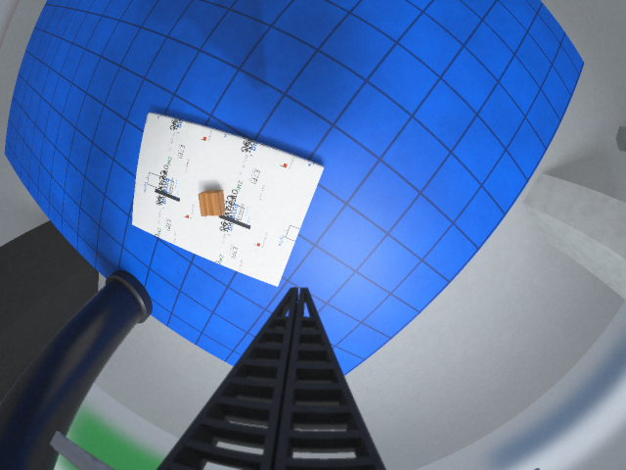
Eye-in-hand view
**Question:** The book located at column 246, row 183, left of the hand or right of it? Answer in a sentence.
**Answer:** I'm going with left.

**Question:** Camera view: the block located at column 211, row 203 left or right of the gripper? Tell me briefly.
**Answer:** Left, as far as I can tell.

**Question:** In this picture, the spot at column 432, row 206 is left of the gripper or right? Tell me briefly.
**Answer:** Confirmed: right.

**Question:** Before approaching the spot at column 118, row 156, how far must I move horizontally and vertically to be lined up? Reply in plain English.
**Answer:** 9.4 inches left and 2.6 inches up to line up with the spot at column 118, row 156.

**Question:** In the direction the gripper is pointing, how far off is the book located at column 246, row 183? Tell me briefly.
**Answer:** Around 5.0 inches to go.

